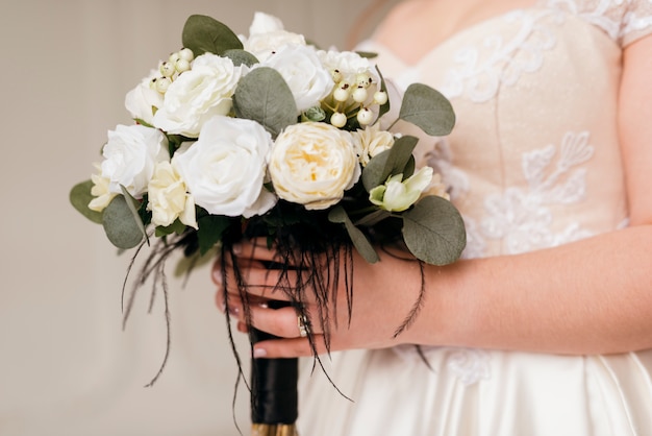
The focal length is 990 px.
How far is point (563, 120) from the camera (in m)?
0.872
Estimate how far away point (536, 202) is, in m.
0.891
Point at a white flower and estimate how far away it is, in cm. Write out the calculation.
Position in the image: (228, 167)
Opposite edges: (216, 117), (239, 215)
Span in pixels = √((239 − 216)² + (215 − 117)²) = 101 px
Real span ≈ 7.3 cm
Depth = focal length × real span / span in pixels = 990 × 7.3 / 101 = 71.6 cm
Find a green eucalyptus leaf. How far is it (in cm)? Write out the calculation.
Position in the image: (266, 100)
Opposite edges: (243, 77), (290, 124)
Span in pixels = √((290 − 243)² + (124 − 77)²) = 66 px
Real span ≈ 4.9 cm
Depth = focal length × real span / span in pixels = 990 × 4.9 / 66 = 73.5 cm
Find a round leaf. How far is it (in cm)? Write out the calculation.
Position in the image: (434, 231)
Opposite edges: (419, 201), (451, 262)
Span in pixels = √((451 − 419)² + (262 − 201)²) = 69 px
Real span ≈ 5.3 cm
Depth = focal length × real span / span in pixels = 990 × 5.3 / 69 = 76.0 cm
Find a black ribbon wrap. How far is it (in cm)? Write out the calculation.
Position in the image: (273, 385)
Opposite edges: (270, 301), (277, 422)
Span in pixels = √((277 − 270)² + (422 − 301)²) = 121 px
Real span ≈ 10.7 cm
Depth = focal length × real span / span in pixels = 990 × 10.7 / 121 = 87.5 cm
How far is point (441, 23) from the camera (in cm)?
102.1
